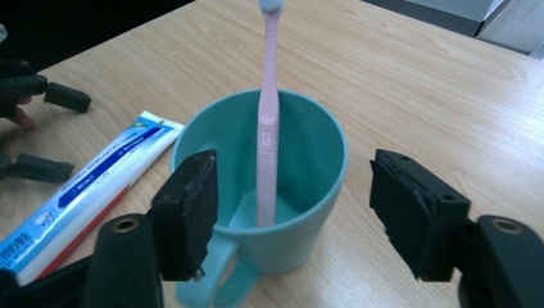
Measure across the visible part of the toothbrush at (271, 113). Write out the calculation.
Physical size ≈ 1.2 cm
Edge pixels: (258, 113), (279, 113)
Apparent size = 279 - 258 = 21 px
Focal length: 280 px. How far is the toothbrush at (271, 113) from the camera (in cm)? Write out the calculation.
Depth = focal length × physical size / apparent size = 280 × 1.2 / 21 = 16.0 cm
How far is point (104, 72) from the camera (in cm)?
36.7
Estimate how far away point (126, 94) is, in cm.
33.5
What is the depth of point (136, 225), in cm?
6.6
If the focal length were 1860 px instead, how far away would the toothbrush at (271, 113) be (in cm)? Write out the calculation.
Depth = focal length × physical size / apparent size = 1860 × 1.2 / 21 = 106.3 cm
